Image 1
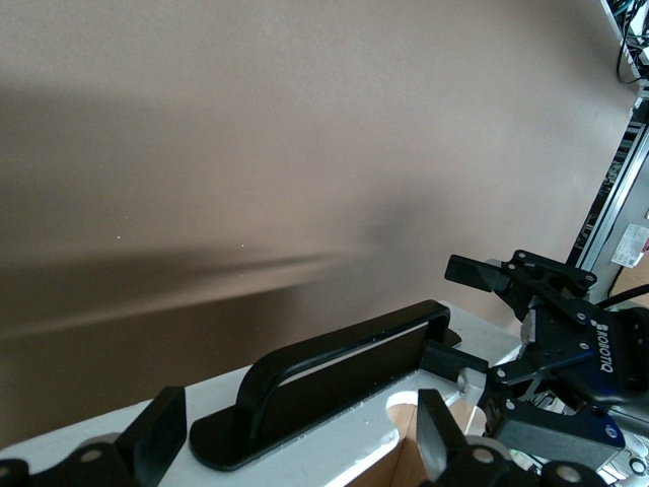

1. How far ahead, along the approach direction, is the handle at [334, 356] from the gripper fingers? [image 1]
about 0.048 metres
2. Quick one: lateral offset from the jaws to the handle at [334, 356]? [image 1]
0.014 metres to the right
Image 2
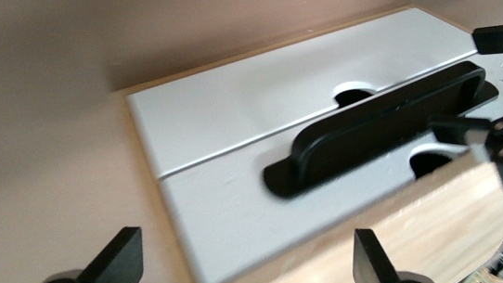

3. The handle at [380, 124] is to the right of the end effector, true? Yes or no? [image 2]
yes
